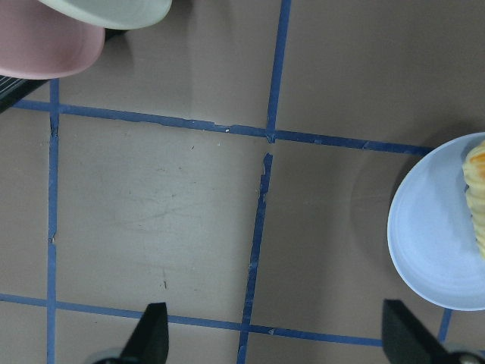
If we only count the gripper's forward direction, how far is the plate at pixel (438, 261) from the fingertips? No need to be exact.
The plate at pixel (438, 261): 24 cm.
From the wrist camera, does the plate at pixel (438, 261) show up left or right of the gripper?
Easy: right.
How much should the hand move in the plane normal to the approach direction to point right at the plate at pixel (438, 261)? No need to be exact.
It's 21 cm right and 6 cm down in the gripper's frame.
